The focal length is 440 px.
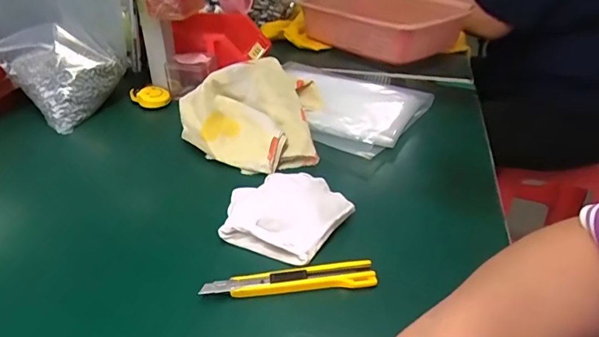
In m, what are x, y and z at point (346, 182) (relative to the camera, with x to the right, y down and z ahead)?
(0.052, 0.015, 0.487)

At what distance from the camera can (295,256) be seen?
369mm

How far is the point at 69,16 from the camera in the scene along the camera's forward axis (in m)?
0.565

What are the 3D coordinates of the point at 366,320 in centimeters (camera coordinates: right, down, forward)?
(8.4, 19.0, 54.9)

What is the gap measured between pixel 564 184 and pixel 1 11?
1.231 metres

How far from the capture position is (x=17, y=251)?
0.675 meters

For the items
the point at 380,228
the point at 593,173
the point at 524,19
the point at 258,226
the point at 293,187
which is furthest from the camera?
the point at 593,173

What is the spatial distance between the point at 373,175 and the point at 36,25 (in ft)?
1.533

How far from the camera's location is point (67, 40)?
1.871 feet

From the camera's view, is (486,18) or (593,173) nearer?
(486,18)

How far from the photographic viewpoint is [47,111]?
57.1 centimetres

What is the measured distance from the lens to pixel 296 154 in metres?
0.489

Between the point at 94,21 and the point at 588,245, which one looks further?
the point at 94,21

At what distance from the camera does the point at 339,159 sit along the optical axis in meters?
0.504

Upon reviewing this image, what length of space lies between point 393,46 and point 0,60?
60.5cm

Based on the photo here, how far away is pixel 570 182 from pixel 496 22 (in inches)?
20.79

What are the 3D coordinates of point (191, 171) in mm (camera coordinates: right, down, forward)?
(-130, 4, 528)

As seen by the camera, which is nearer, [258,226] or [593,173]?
[258,226]

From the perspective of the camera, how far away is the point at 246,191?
438 mm

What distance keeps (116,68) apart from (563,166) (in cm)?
99.7

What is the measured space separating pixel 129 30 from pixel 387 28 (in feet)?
1.283

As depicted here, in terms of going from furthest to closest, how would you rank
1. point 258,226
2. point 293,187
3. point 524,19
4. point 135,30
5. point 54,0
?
point 524,19 → point 135,30 → point 54,0 → point 293,187 → point 258,226

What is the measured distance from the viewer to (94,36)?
587 millimetres
